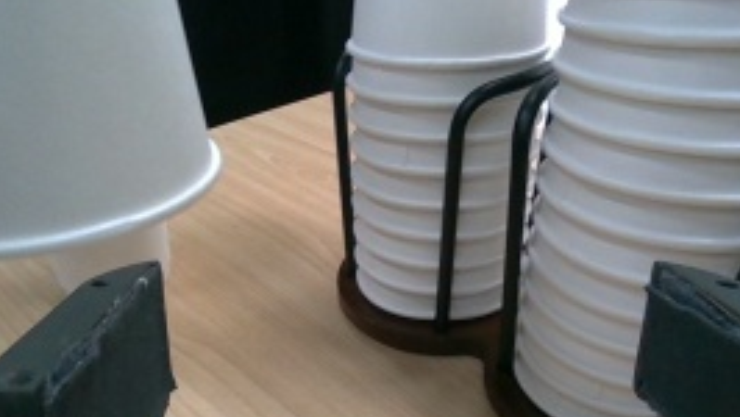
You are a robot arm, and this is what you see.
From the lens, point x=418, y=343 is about 28 centimeters away.
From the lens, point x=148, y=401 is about 9 centimeters away.
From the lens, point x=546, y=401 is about 23 centimeters away.
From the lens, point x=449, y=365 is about 28 centimeters away.
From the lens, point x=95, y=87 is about 12 centimeters away.
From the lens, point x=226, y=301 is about 33 centimeters away.
